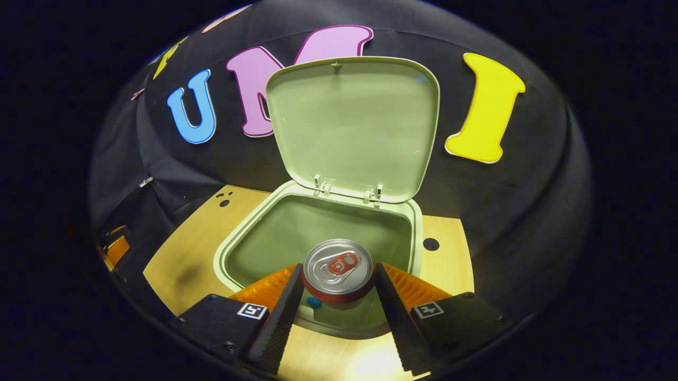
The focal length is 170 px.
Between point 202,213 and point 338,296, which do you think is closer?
point 338,296

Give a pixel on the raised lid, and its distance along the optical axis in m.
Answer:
[355,127], 0.172 m

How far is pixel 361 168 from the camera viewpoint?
0.682ft

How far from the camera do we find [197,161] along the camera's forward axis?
1.841 ft

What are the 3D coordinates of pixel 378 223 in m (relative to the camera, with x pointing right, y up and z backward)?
(0.060, -0.049, -0.256)

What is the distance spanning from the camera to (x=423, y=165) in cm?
17.1

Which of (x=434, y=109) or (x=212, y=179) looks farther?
(x=212, y=179)

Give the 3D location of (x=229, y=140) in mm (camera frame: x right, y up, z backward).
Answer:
(-353, 200, -433)

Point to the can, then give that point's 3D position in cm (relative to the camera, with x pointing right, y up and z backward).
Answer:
[339, 270], at (0.0, -6.2, -11.5)

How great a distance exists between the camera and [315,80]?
14.0 cm

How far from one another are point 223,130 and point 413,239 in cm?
57.6

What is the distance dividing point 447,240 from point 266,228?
20.40 inches

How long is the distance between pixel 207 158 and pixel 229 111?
1.058 ft

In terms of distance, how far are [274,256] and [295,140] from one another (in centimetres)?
20.8

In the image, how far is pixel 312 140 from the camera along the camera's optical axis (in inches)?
7.98

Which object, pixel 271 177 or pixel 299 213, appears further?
pixel 271 177

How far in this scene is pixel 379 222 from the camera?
25.1cm

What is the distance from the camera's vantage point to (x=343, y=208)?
0.26 m

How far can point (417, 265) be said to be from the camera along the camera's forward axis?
133 millimetres
